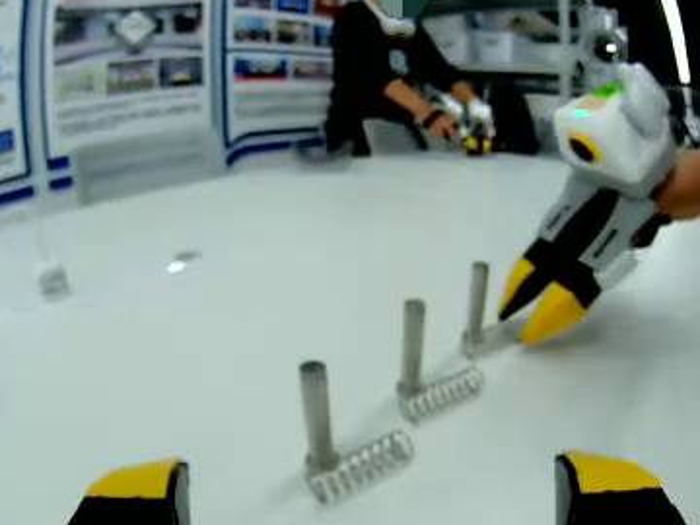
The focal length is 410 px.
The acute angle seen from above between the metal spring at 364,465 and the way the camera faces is 56°.
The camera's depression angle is 21°.
